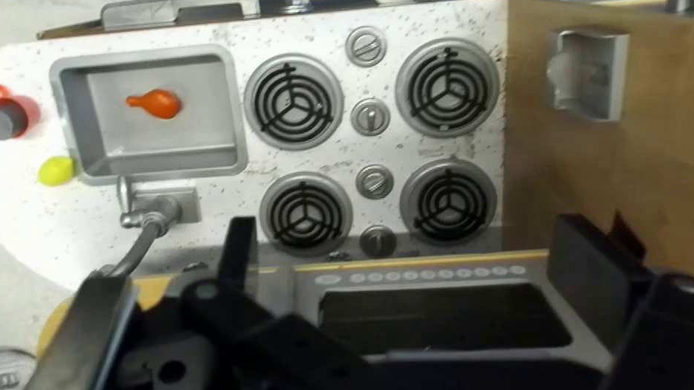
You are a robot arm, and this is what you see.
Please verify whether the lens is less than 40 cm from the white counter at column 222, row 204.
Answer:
No
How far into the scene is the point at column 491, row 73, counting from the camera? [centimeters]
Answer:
71.5 cm
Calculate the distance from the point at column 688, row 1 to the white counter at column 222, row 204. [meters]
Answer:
0.586 m
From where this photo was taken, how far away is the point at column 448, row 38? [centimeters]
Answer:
69.6 cm
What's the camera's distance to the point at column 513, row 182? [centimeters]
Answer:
73.7 cm
